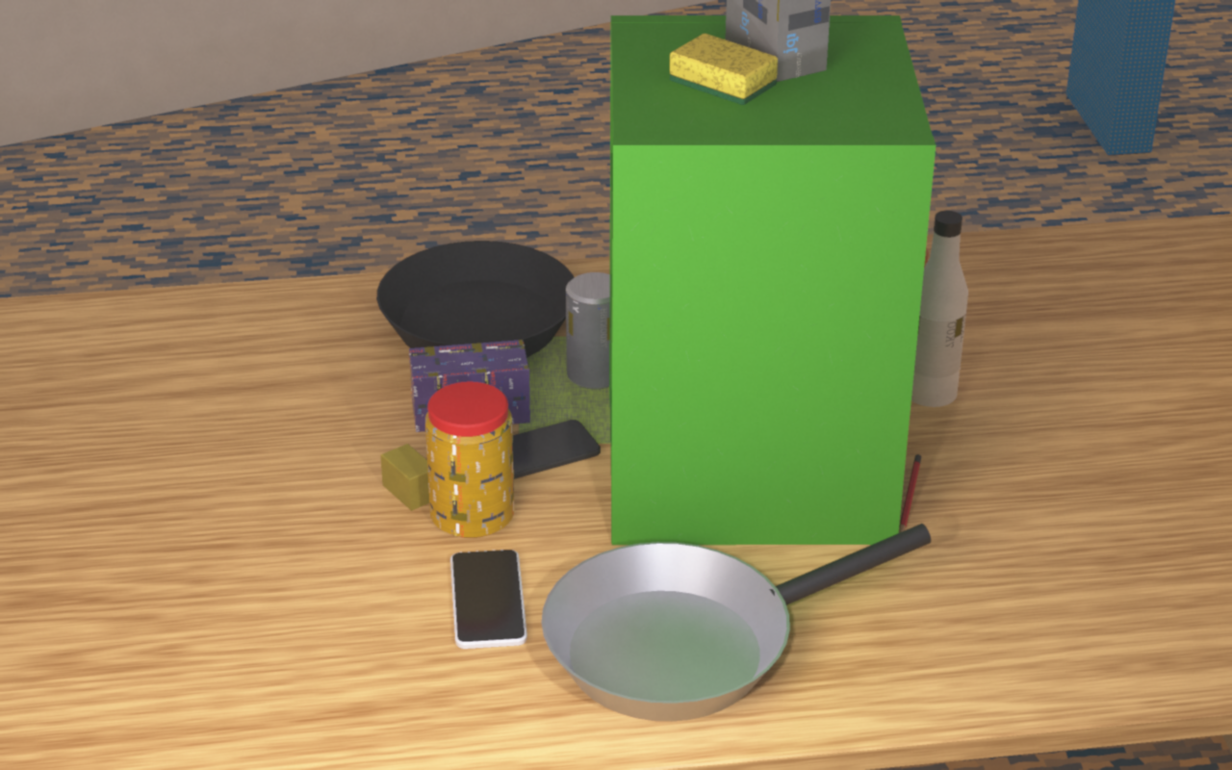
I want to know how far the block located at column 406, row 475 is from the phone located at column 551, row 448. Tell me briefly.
My estimate is 0.18 m.
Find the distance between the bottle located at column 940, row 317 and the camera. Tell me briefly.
2.45 m from the camera.
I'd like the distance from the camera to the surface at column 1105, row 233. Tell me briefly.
It's roughly 2.84 m from the lens.
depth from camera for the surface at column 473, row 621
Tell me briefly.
Roughly 2.19 m.
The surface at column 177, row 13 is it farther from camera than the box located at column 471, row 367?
yes
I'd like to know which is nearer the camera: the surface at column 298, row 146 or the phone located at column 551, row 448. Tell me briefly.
The closer one is the phone located at column 551, row 448.
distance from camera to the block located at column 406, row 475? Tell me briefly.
I'd estimate 2.33 m.
